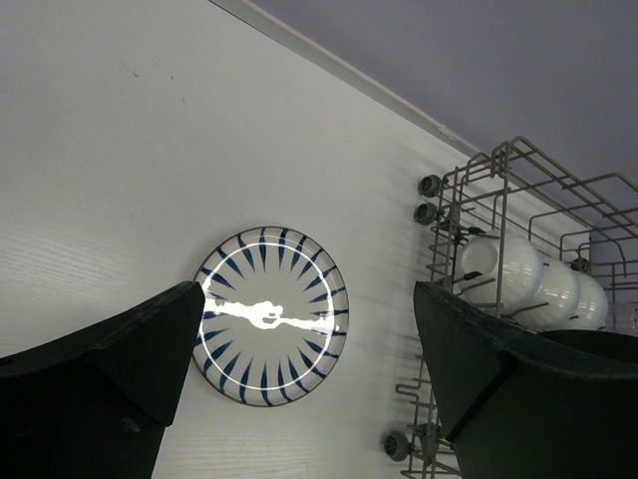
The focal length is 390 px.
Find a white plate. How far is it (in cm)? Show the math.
Location: (273, 328)
Opposite edges: (269, 406), (274, 226)
Span in pixels = √((274 − 269)² + (406 − 226)²) = 180 px
True span ≈ 20.3 cm
Depth = focal length × true span ÷ span in pixels = 390 × 20.3 ÷ 180 = 44.0 cm
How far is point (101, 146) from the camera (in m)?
0.38
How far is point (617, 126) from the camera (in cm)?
58.1
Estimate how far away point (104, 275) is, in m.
0.37
